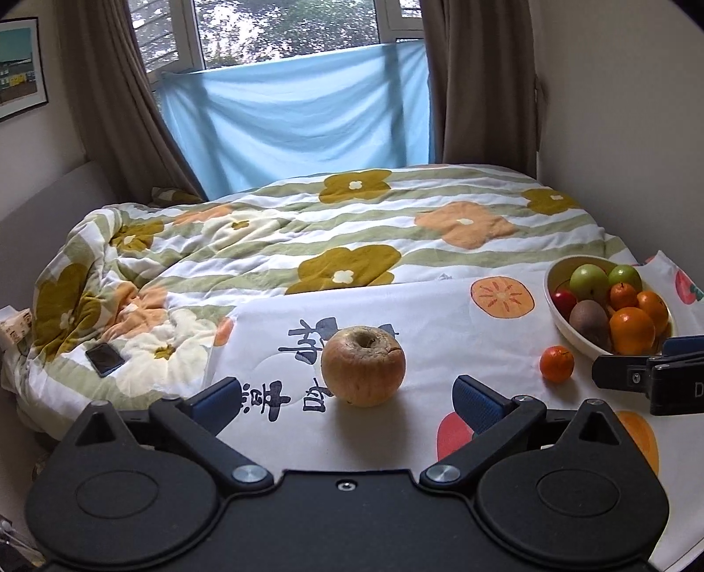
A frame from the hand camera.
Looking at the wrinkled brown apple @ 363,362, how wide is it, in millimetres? Approx. 71 mm.
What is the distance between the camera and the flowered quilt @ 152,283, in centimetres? Approx. 88.8 cm.
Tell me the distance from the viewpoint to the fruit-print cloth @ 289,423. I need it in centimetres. Approx. 28.8 cm.
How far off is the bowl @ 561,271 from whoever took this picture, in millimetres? Approx. 368 mm.
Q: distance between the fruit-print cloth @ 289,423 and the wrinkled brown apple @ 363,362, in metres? Approx. 0.096 m.
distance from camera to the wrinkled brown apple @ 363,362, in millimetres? Approx. 260 mm.
